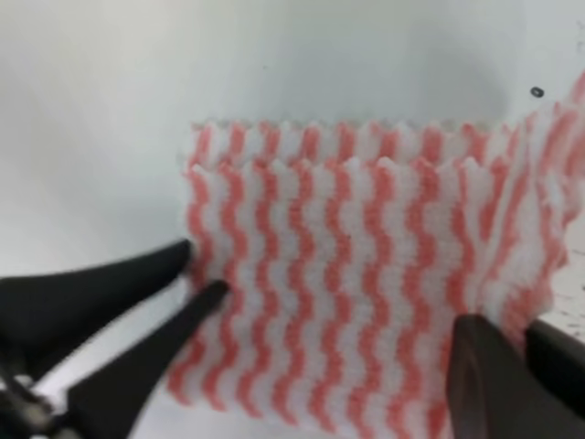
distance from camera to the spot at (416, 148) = 0.19 m
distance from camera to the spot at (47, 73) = 0.24 m
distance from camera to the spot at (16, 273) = 0.25 m
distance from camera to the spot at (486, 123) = 0.18 m
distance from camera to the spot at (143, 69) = 0.22 m
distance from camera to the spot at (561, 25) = 0.17 m
